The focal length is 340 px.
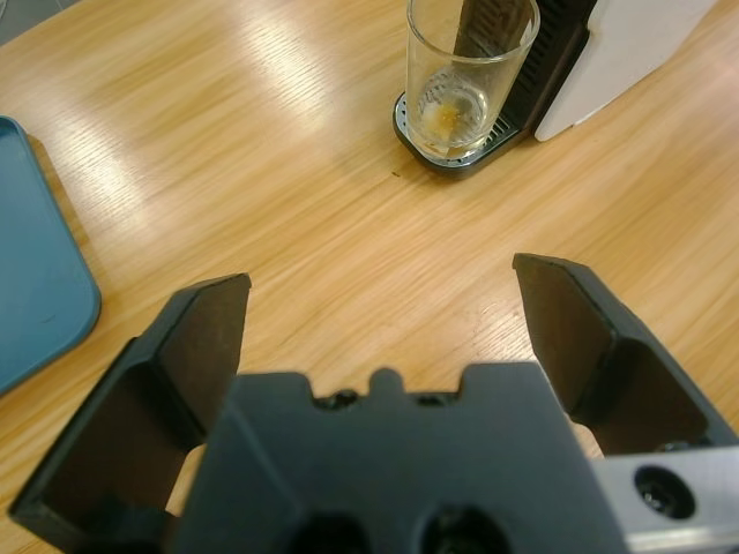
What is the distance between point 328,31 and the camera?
0.324 meters

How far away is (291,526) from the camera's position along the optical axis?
4.0cm

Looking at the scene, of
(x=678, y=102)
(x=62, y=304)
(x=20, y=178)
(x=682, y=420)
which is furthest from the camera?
(x=678, y=102)

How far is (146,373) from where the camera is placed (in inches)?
2.85

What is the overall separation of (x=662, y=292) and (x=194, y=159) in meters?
0.388

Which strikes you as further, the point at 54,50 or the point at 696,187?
the point at 54,50

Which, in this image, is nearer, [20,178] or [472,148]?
[472,148]

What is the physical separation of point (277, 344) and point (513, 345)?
0.170 metres

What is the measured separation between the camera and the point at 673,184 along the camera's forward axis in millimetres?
281

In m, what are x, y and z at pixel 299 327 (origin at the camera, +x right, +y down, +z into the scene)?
(-0.057, 0.020, 0.252)

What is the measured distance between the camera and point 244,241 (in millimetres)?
270

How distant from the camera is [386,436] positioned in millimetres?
49

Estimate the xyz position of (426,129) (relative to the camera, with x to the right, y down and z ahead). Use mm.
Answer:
(35, -118, 238)

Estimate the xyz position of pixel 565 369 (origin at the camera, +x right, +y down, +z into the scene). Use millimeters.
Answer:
(49, 18, 90)

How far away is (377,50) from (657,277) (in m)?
0.310

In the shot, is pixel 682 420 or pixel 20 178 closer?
pixel 682 420

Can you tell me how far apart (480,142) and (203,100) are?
0.801ft

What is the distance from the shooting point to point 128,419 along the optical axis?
6.9cm

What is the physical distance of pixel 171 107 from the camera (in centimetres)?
30.2

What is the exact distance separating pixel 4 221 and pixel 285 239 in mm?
233

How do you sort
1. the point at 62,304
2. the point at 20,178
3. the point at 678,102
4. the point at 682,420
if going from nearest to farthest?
1. the point at 682,420
2. the point at 62,304
3. the point at 20,178
4. the point at 678,102

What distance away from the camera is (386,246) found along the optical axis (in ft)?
0.880

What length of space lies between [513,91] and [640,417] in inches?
10.10
